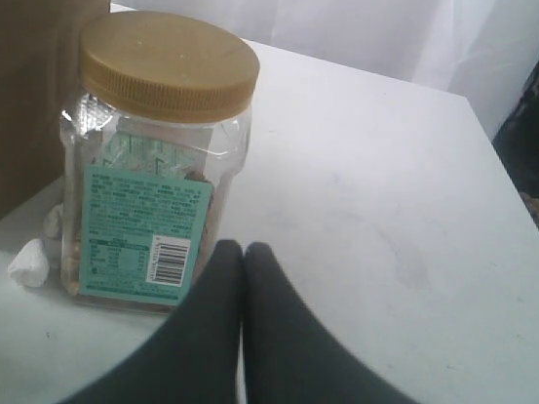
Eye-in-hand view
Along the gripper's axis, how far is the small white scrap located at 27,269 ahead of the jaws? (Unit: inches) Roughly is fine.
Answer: 6 in.
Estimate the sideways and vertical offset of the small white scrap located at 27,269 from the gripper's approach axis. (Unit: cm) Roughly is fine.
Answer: 13 cm to the left and 10 cm down.
